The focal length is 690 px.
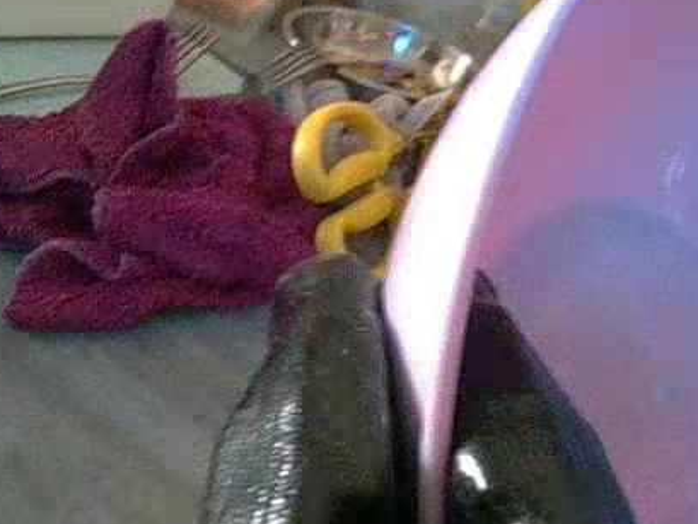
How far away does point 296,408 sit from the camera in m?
0.06

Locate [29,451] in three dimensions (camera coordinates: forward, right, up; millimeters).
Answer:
(177, -84, -50)

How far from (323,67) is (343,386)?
0.33 metres

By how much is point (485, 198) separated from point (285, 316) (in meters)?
0.03

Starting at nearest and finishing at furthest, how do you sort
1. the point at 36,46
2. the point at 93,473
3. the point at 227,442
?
the point at 227,442
the point at 93,473
the point at 36,46

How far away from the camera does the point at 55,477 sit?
172 mm

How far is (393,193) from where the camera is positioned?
285 mm

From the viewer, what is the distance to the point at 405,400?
6.5cm

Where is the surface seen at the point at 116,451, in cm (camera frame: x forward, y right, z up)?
(18.4, -6.3, -5.1)

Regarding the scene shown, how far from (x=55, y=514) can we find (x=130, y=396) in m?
0.04

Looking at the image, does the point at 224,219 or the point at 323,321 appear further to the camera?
the point at 224,219

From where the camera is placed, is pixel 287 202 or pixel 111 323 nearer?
pixel 111 323

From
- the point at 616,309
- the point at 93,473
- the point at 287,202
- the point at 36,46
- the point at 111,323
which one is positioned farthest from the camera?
the point at 36,46

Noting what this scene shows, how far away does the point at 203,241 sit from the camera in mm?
221

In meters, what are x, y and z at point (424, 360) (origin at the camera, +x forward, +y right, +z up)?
(0.063, 0.007, -0.009)

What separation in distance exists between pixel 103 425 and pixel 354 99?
223 millimetres

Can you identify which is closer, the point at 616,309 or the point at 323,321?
the point at 323,321

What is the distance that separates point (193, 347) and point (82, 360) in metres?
0.03

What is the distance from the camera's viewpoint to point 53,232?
231 millimetres

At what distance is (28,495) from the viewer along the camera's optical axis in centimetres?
16.7

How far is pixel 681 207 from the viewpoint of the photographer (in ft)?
0.47

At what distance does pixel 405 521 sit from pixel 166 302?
172 millimetres

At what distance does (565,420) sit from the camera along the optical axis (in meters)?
0.06
